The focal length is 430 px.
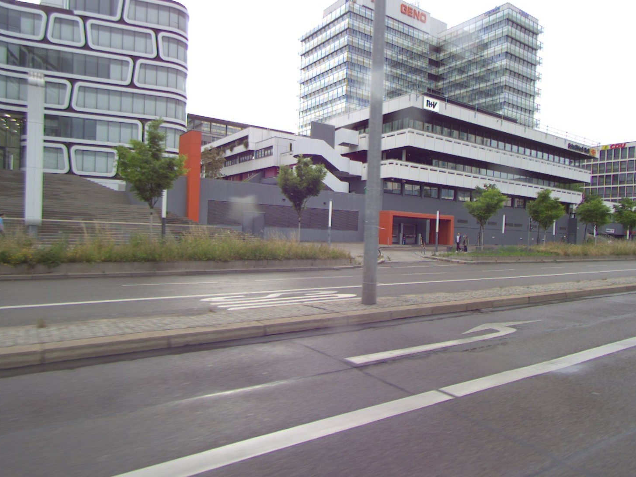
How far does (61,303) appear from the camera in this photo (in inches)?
335

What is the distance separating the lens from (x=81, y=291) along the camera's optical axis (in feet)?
33.9

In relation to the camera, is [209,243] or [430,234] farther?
[430,234]

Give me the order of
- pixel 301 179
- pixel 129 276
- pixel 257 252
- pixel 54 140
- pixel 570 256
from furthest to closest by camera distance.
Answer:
pixel 54 140, pixel 570 256, pixel 301 179, pixel 257 252, pixel 129 276

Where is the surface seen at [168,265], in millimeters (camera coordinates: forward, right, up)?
(17341, -6127, -1070)

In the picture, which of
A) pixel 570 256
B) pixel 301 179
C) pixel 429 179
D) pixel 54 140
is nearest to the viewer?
pixel 301 179

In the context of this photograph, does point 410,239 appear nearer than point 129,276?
No

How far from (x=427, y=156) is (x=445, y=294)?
184 ft

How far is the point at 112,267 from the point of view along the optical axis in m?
16.1

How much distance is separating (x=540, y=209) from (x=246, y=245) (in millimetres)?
31156

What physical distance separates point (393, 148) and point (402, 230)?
12.1 meters

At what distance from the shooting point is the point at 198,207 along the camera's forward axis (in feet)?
130

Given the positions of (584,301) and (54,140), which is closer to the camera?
(584,301)

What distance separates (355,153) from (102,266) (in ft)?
156

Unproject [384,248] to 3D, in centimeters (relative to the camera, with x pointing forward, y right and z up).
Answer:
(3651, 560, -82)

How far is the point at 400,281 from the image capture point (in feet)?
46.3

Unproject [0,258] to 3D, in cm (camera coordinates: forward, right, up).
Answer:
(1423, -1075, -66)

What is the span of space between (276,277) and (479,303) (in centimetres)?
739

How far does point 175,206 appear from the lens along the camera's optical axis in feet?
126

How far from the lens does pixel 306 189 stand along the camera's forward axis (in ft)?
75.7

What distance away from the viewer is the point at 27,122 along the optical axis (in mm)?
23871

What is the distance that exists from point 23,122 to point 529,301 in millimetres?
26662

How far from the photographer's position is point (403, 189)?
182ft
